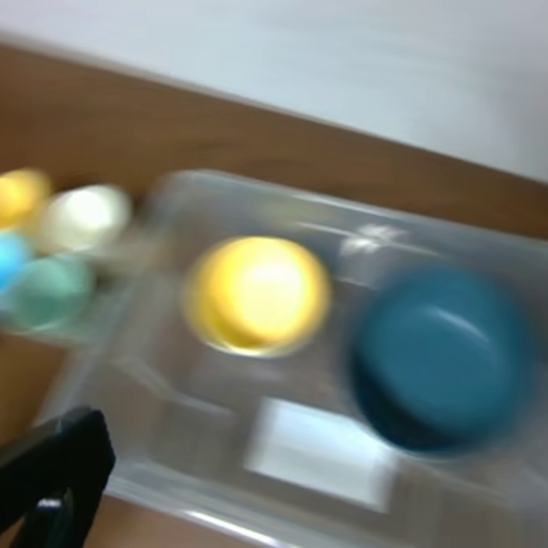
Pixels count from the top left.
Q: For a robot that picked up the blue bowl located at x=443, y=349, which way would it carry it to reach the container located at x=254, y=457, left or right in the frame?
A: left
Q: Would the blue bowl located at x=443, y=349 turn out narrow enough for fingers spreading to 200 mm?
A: yes
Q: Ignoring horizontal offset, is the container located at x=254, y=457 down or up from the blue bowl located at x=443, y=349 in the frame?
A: down
